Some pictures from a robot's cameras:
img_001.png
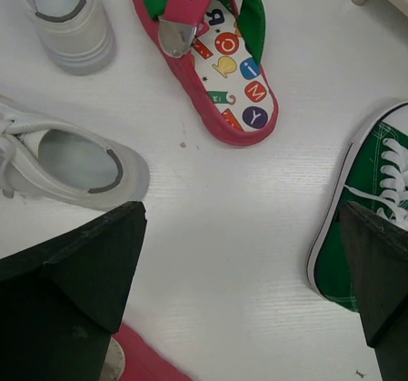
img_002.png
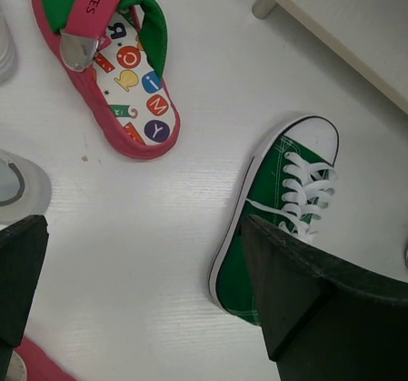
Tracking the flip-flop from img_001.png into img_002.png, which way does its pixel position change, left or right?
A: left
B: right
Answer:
A
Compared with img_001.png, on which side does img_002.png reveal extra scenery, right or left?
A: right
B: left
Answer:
A
